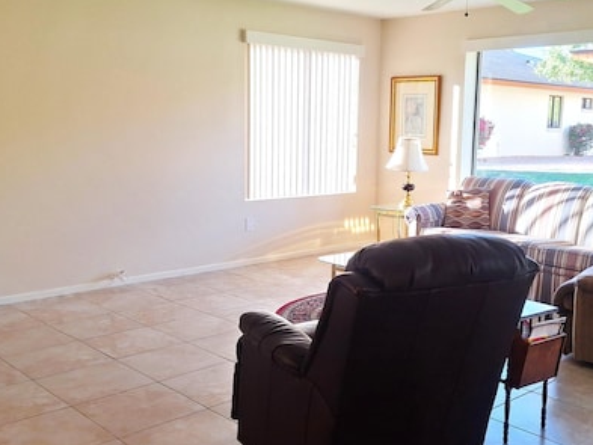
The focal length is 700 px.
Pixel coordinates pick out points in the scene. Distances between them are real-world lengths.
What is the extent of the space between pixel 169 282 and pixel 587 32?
4.07m

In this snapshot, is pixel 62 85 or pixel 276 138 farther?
pixel 276 138

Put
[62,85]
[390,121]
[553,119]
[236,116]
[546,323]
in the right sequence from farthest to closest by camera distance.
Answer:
1. [553,119]
2. [390,121]
3. [236,116]
4. [62,85]
5. [546,323]

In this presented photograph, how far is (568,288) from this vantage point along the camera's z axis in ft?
13.2

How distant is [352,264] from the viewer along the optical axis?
6.69 ft

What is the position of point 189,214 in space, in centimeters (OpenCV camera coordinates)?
(-93, -6, 608)

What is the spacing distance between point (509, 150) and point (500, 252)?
647 centimetres

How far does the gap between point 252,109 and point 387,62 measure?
1.81m

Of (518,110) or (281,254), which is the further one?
(518,110)

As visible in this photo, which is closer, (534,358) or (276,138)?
(534,358)

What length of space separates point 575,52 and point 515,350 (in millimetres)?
5706

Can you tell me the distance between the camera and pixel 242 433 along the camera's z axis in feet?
8.70

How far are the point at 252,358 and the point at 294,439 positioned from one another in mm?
353

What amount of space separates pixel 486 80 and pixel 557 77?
6.82 feet

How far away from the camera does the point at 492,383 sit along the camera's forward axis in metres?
2.47

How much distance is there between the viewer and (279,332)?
2.45 meters

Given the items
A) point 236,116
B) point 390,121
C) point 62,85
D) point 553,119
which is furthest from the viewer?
point 553,119

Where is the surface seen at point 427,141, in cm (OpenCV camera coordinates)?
(135, -83, 711)

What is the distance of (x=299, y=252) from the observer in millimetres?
6963

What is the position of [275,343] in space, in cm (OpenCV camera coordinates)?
(-7, 42, 239)

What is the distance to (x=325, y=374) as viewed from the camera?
2.11 metres

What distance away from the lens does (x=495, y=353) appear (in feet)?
7.87

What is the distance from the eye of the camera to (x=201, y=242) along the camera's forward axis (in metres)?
6.20
